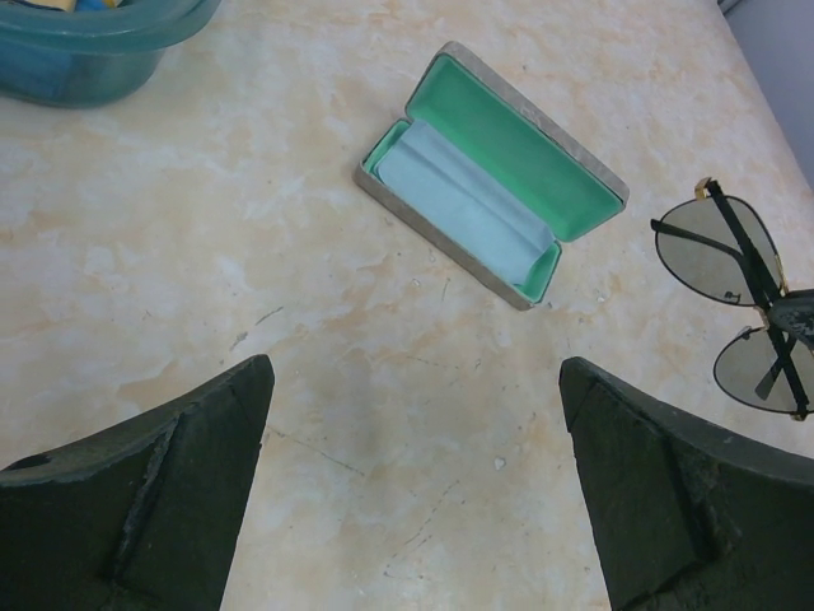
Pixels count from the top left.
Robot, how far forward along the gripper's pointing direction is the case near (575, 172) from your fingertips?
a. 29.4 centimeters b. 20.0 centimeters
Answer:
b
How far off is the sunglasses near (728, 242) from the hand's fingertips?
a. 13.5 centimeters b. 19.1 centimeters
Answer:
b
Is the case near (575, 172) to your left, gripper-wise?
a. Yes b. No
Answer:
b
